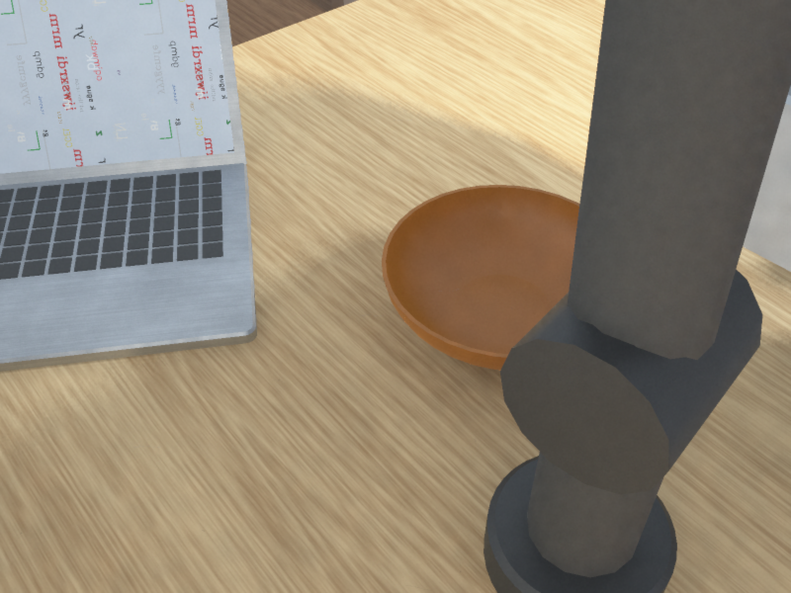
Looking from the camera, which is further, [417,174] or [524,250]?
[417,174]

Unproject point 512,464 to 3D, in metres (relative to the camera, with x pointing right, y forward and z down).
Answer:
(0.073, 0.538, 0.105)

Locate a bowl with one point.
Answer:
[481,267]

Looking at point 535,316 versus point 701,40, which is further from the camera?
point 535,316

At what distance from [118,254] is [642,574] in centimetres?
43.8

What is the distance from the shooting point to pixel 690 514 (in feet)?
1.683

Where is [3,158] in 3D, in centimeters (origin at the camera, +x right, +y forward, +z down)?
(-32.7, 71.5, -11.5)

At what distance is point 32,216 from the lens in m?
0.691

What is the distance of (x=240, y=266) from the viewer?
0.650 metres

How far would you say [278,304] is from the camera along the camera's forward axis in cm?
63.8

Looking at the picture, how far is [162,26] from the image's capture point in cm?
70.4

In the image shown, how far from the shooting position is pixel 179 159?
2.412ft

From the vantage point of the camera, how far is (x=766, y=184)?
0.439m

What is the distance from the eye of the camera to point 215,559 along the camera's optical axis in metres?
0.492

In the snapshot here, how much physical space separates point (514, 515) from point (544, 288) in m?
0.218

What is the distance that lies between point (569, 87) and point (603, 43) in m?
0.605

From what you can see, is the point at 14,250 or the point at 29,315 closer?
the point at 29,315

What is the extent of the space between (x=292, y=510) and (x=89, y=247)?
0.283m
